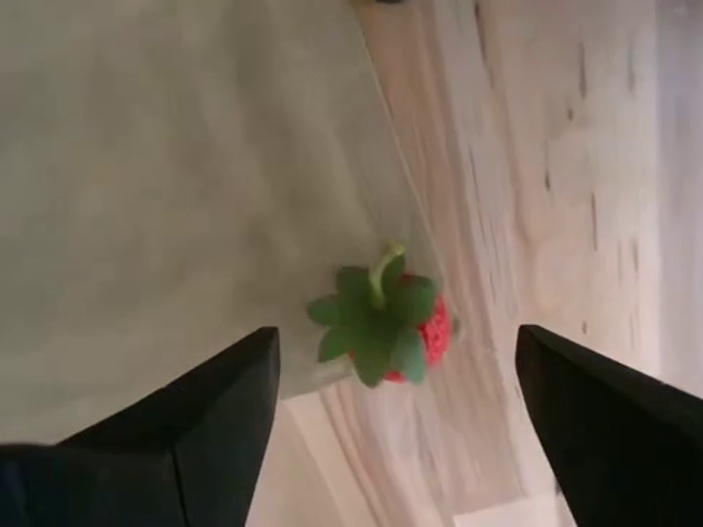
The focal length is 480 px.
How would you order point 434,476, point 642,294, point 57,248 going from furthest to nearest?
point 434,476
point 642,294
point 57,248

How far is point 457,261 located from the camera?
152 mm

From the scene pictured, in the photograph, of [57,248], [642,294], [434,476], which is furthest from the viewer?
[434,476]

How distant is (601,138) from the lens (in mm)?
138

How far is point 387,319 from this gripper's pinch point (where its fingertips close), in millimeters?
23

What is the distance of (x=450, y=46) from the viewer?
0.124 metres

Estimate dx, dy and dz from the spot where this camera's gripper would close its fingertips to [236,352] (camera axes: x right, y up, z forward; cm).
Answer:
(-3.4, 0.2, -1.8)

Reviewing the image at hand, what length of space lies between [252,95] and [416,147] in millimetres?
47

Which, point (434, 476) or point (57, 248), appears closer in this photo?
point (57, 248)

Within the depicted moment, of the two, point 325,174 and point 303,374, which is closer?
point 325,174

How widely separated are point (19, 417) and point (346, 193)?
0.460 feet

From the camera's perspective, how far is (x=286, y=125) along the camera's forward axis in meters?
0.130

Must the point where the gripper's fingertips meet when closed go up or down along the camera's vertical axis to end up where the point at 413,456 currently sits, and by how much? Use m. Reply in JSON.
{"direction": "down", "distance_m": 0.058}

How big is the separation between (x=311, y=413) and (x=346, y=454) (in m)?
0.026

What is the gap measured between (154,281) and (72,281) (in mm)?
25

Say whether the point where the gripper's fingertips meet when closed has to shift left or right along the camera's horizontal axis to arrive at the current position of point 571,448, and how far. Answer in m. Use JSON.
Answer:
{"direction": "right", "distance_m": 0.027}

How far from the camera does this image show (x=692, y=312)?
166 millimetres

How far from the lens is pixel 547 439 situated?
9.2 centimetres

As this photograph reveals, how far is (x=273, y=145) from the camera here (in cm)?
13.2

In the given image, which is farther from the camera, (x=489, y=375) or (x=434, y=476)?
(x=434, y=476)

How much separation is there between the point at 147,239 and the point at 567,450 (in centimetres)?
12.2

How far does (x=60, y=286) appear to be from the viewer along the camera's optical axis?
14.6 centimetres

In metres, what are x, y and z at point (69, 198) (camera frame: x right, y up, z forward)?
(-0.080, 0.018, 0.135)

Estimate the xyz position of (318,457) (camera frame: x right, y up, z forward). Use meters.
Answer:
(-0.013, -0.076, 0.186)

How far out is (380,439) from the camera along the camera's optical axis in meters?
0.184

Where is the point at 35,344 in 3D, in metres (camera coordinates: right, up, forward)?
(-0.103, -0.026, 0.155)

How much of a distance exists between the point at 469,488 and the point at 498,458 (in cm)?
2.0
